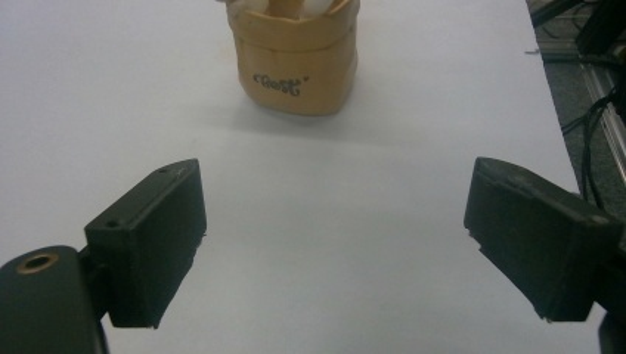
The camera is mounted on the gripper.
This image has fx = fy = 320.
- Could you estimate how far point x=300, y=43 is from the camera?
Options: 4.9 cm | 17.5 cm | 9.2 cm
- 17.5 cm
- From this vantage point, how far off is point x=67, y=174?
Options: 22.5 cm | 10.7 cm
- 22.5 cm
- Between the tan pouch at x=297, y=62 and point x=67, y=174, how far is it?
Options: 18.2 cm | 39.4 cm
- 18.2 cm
